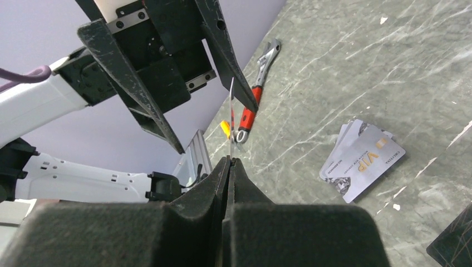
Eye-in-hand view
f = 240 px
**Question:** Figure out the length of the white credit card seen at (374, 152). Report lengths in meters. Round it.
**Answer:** 0.08

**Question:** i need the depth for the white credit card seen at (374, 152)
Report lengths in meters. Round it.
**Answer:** 0.28

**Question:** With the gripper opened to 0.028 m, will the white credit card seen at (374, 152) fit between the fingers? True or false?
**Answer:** False.

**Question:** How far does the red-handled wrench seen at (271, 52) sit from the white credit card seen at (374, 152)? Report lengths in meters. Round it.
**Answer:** 0.35

